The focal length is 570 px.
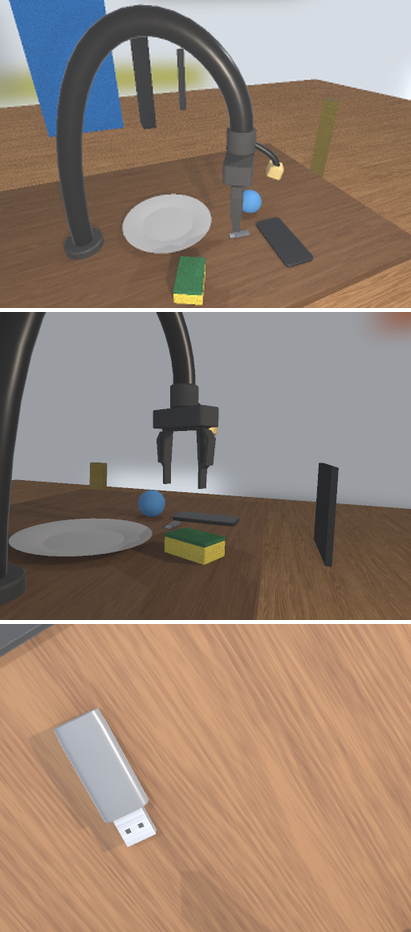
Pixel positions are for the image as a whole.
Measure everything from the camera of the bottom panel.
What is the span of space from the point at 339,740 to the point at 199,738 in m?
0.05

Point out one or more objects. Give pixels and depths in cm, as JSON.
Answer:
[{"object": "USB stick", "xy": [107, 775], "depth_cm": 20.9}]

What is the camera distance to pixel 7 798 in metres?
0.22

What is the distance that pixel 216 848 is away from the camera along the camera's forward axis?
22.5cm

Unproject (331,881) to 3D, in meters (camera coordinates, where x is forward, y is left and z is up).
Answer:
(0.230, -0.051, -0.041)

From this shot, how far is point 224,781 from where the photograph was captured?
0.22m

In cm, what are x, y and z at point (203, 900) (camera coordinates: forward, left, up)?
(23.2, 0.1, -4.9)

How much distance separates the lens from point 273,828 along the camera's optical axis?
22.3cm

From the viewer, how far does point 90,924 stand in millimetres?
234

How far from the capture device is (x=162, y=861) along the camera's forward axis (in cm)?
22.7

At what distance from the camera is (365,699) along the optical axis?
0.685ft

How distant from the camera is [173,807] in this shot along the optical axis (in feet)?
0.72
